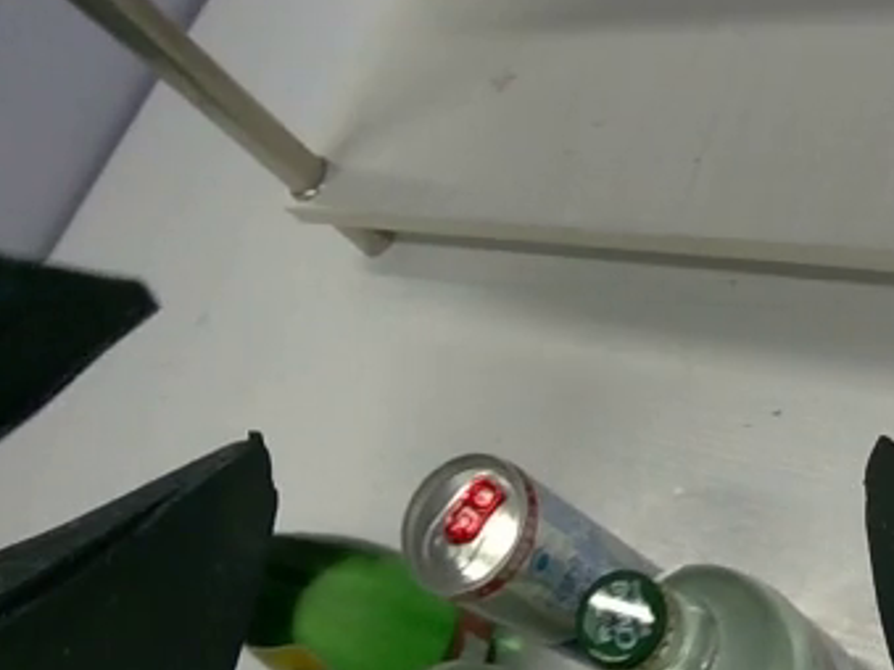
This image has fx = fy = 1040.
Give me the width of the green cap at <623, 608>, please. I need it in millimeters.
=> Approximately 25 millimeters.
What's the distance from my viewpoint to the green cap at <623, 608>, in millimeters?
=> It's about 277 millimeters away.
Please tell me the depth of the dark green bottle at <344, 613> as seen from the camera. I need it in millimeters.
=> The camera is 394 millimeters from the dark green bottle at <344, 613>.
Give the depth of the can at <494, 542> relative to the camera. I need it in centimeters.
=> Roughly 35.0 centimeters.
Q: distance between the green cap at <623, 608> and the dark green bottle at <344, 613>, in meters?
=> They're about 0.160 meters apart.
